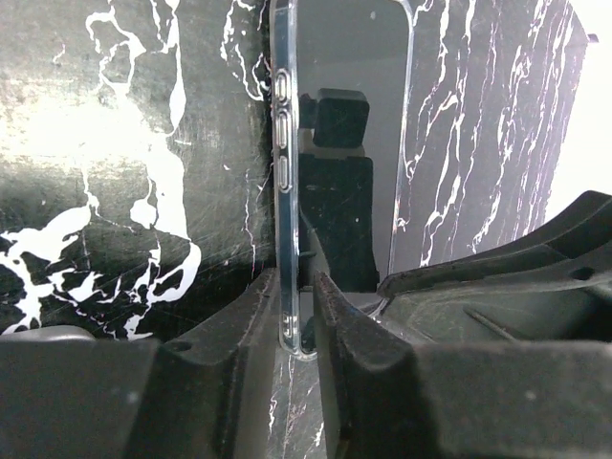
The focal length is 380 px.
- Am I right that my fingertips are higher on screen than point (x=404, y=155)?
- No.
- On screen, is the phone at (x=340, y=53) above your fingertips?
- Yes.
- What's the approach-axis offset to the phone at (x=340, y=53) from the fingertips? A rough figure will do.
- Approx. 53 mm.
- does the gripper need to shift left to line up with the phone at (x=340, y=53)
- No.
